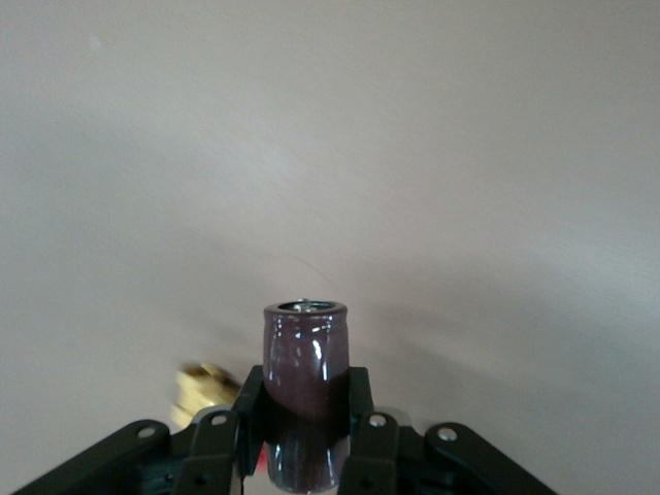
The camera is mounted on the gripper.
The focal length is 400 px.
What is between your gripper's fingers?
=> A shiny dark brown cylinder.
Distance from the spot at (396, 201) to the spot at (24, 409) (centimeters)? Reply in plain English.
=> The distance from the spot at (24, 409) to the spot at (396, 201) is 30.7 centimeters.
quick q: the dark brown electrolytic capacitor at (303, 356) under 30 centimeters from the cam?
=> Yes
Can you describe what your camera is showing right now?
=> A black two-fingered gripper is holding a shiny dark brown cylinder in front of a plain pale grey surface, with a blurry gold-coloured object behind the gripper.
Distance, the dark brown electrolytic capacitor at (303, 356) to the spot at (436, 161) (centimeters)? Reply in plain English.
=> The 3D distance between the dark brown electrolytic capacitor at (303, 356) and the spot at (436, 161) comes to 16.0 centimeters.
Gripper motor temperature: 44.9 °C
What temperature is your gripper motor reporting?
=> My gripper motor is reporting 44.9 °C.
